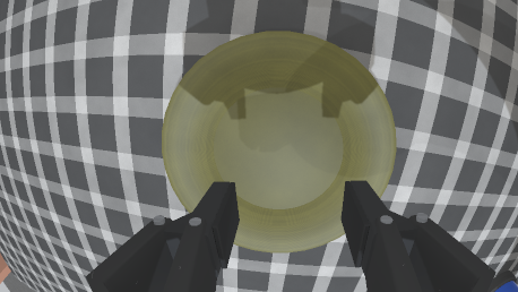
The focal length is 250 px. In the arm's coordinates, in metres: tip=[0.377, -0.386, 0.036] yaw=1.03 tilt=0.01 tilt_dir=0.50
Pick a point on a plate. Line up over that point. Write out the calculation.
Plate: at (278, 136)
Where the gripper would land: (288, 150)
Error right in the picture ≈ -0.007 m
Error up in the picture ≈ 0.011 m
Picture right, in the arm's axes = (cos(yaw), sin(yaw)) = (cos(1.03), sin(1.03)) = (0.515, 0.857)
Picture up, in the arm's axes = (-sin(yaw), cos(yaw)) = (-0.857, 0.515)
Move = error right × picture right + error up × picture up = -0.007 × (0.515, 0.857) + 0.011 × (-0.857, 0.515) = (-0.013, 0.000) m
Target = tip + move = (0.377, -0.386) + (-0.013, 0.000) = (0.364, -0.386) m
Length of the move = √((-0.013)² + 0.000²) = 0.013 m
Lined up already (within 0.02 m)? 0.013 < 0.02, so yes
